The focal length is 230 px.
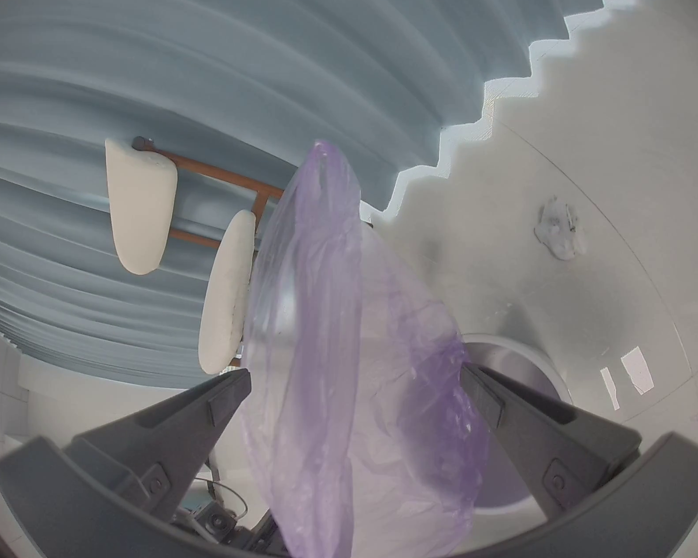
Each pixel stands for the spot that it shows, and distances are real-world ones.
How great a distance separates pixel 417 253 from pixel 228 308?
19.24 inches

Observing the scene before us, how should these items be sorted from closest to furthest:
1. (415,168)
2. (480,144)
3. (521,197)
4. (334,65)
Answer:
(334,65) < (521,197) < (480,144) < (415,168)

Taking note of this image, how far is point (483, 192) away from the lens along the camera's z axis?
1.597ft

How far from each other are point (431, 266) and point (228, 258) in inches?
18.82

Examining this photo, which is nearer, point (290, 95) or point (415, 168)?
point (290, 95)

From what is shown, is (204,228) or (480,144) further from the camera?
(204,228)

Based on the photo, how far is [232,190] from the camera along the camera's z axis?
0.651 meters

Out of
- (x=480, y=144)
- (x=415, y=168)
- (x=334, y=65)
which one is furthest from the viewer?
(x=415, y=168)

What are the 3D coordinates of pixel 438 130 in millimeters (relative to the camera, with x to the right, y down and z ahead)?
(258, -427, 548)

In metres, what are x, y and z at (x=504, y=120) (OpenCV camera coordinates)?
(0.415, -0.419, 0.447)

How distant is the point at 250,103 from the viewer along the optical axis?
399 mm

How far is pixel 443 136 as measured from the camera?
1.939 ft

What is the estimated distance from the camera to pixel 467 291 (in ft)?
1.609

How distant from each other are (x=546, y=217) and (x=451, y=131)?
16.31 inches

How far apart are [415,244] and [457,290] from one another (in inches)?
7.35

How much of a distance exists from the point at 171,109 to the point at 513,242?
2.567 feet

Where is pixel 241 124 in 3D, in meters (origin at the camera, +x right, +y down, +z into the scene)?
(-0.241, -0.332, 0.408)

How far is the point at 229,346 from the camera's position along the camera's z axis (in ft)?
1.150

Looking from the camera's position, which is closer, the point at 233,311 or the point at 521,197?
the point at 233,311

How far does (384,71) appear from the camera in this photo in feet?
1.338

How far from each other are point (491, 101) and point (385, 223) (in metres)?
0.510

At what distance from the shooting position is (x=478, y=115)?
0.450 metres

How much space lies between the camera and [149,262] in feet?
1.938
